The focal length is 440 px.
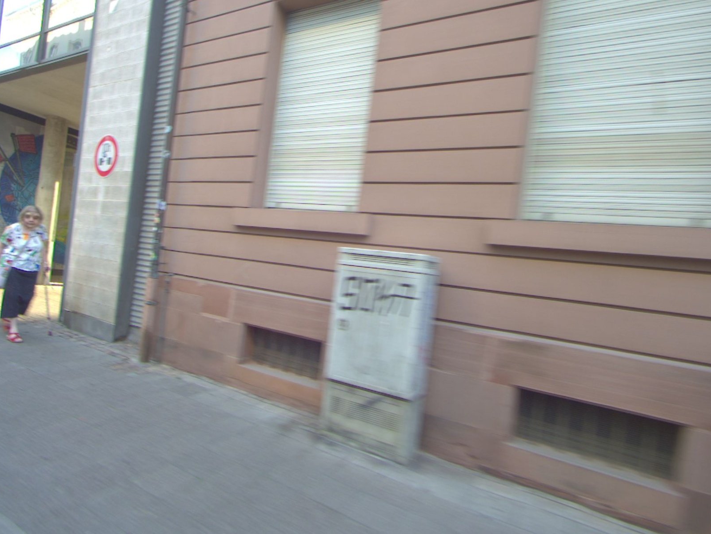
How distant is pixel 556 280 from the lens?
3.22m

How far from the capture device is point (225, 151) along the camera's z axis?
16.2 ft

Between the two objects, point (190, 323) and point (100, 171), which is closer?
point (190, 323)

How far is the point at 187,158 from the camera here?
5224 millimetres

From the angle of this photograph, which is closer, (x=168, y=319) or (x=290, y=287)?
(x=290, y=287)

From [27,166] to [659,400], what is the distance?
13.8m

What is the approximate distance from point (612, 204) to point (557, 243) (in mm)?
549

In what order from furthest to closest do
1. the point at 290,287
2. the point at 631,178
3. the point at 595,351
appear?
1. the point at 290,287
2. the point at 631,178
3. the point at 595,351

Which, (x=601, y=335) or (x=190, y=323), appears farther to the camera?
(x=190, y=323)

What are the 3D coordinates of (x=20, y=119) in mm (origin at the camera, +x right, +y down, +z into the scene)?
(-8556, -3624, 10976)

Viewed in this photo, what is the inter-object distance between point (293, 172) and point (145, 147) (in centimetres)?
256

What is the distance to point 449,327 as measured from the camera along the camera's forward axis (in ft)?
11.7

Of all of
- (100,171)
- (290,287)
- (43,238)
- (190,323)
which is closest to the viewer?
(290,287)

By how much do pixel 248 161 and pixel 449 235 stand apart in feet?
7.81

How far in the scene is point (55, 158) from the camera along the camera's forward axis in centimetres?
1108

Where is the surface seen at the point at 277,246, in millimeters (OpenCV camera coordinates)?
(-803, -198, 4481)

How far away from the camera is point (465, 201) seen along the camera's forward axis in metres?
3.58

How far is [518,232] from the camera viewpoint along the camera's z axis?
3.31m

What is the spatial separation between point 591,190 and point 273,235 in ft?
9.38

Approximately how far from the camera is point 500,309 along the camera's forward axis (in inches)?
133

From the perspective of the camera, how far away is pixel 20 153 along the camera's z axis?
1105 cm

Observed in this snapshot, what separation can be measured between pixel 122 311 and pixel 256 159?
9.56 feet

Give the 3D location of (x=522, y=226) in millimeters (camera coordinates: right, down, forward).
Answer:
(1231, -286, 3307)
